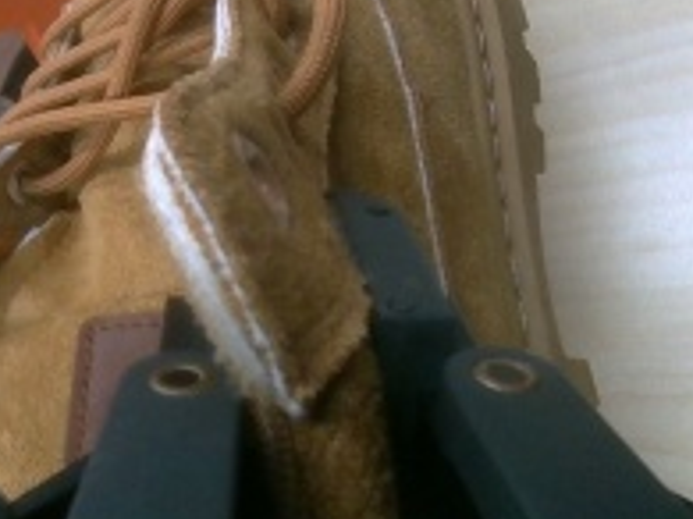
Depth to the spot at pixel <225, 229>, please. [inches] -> About 3.2 inches
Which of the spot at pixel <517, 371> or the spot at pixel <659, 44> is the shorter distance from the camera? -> The spot at pixel <517, 371>
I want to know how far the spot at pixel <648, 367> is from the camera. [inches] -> About 10.1 inches
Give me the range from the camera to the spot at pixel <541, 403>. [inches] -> About 2.9 inches
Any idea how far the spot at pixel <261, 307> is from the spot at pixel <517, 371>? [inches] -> About 1.0 inches
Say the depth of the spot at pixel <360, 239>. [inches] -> About 3.8 inches
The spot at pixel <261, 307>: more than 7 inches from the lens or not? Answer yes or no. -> No
